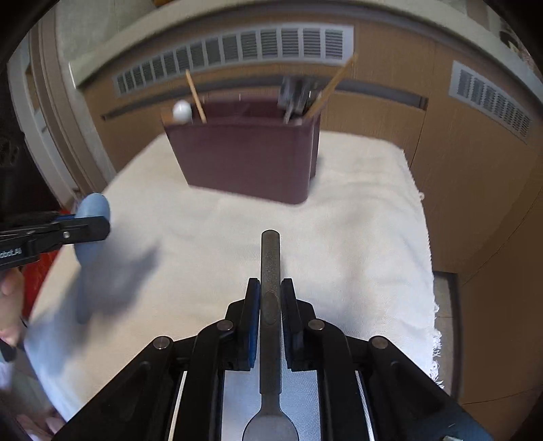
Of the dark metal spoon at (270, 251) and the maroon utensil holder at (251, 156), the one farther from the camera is the maroon utensil holder.
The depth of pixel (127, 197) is 28.9 cm.
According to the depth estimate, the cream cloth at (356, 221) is 21.2 cm from the camera.
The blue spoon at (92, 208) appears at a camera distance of 11.7 cm.
